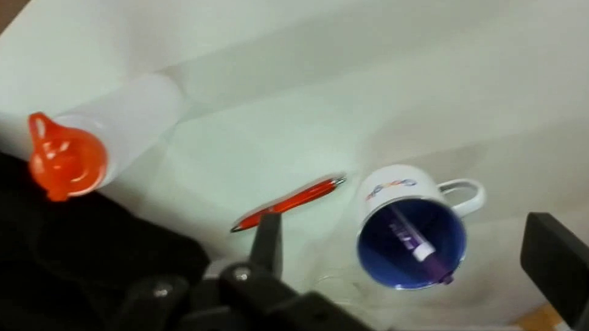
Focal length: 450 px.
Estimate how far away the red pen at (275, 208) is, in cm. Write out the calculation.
Real size ~ 13.7 cm
Edges: (231, 228), (345, 177)
Apparent size = sqrt((345 - 231)**2 + (228 - 177)**2) = 125 px
Distance = focal length * real size / apparent size = 450 * 13.7 / 125 = 49.3 cm
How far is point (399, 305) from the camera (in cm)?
53.6
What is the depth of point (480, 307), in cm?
53.7
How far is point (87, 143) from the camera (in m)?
0.277
